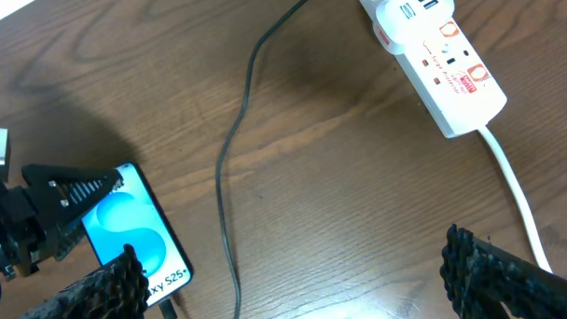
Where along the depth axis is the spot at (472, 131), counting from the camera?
31.7 centimetres
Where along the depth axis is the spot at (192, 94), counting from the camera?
36.6 centimetres
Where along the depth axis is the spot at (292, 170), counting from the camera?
33.8 centimetres
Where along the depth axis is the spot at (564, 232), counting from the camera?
29.4 centimetres
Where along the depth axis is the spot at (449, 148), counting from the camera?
31.8 centimetres
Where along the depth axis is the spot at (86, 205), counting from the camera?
27.9 centimetres
